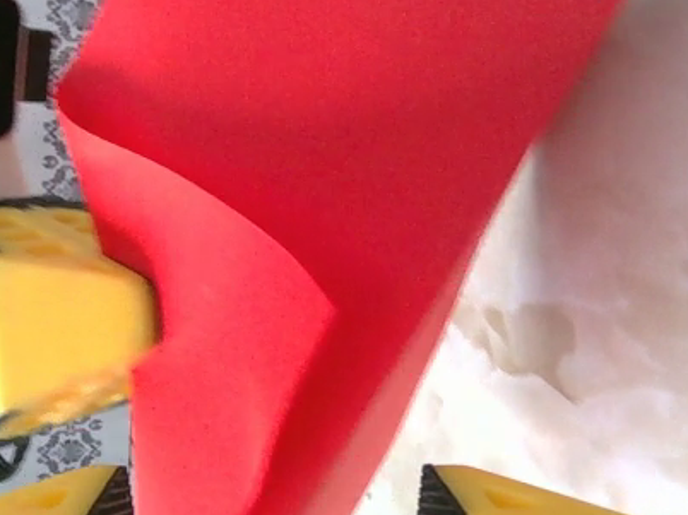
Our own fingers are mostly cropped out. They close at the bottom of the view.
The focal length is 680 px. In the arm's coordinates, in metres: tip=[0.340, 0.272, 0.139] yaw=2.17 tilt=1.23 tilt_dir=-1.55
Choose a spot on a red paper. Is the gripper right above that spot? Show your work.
Red paper: at (349, 17)
Going straight down, the gripper lands: right of the picture
Gap right in the picture ~ -0.019 m
Gap up in the picture ~ 0.081 m
Picture right, in the arm's axes = (cos(yaw), sin(yaw)) = (cos(2.17), sin(2.17)) = (-0.564, 0.826)
Picture up, in the arm's axes = (-sin(yaw), cos(yaw)) = (-0.826, -0.564)
Move = gap right * picture right + gap up * picture up = -0.019 * (-0.564, 0.826) + 0.081 * (-0.826, -0.564) = (-0.056, -0.061) m
Target = tip + move = (0.340, 0.272) + (-0.056, -0.061) = (0.284, 0.211) m
Distance to move = sqrt((-0.056)**2 + (-0.061)**2) = 0.083 m
Lined up (within 0.02 m)? 0.083 >= 0.02, so no
